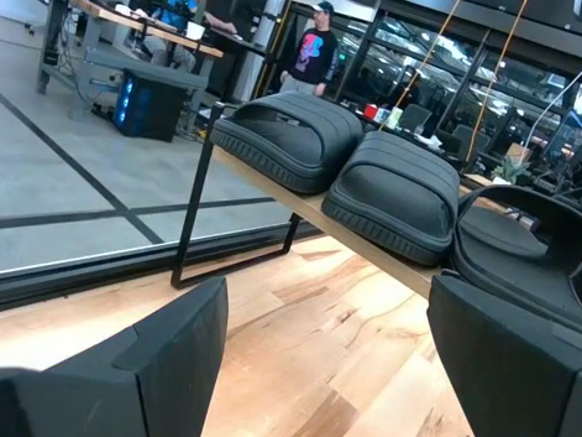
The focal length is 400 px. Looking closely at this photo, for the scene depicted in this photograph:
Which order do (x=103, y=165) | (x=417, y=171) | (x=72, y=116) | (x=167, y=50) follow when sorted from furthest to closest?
(x=167, y=50) > (x=72, y=116) > (x=103, y=165) > (x=417, y=171)

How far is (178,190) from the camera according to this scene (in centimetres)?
288.0

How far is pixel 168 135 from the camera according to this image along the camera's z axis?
3.69 m

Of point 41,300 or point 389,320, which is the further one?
point 389,320

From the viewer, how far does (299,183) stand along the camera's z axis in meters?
0.28

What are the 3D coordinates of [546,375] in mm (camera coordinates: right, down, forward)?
(41, 25, 63)

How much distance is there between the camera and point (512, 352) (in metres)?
0.07

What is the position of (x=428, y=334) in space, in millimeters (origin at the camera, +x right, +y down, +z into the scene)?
(175, 148, 506)

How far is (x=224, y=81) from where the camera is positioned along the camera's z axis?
4531 millimetres

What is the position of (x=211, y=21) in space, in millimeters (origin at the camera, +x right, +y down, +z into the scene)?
(-787, -1952, 3996)

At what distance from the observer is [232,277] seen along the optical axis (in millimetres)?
439

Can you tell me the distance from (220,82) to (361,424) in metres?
4.65

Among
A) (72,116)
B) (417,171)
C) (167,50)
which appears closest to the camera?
(417,171)

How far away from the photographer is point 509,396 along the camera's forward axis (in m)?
0.07

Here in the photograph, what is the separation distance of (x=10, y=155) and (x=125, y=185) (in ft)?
2.17

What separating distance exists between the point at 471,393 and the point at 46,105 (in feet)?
13.01

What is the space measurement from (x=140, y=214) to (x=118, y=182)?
0.42m

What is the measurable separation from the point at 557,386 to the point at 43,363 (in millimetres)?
294

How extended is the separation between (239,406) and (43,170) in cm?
257.0

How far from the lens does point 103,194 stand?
94.77 inches

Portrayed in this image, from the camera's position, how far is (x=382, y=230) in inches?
10.19

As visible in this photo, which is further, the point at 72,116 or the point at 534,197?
the point at 72,116

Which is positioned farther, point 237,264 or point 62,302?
point 237,264
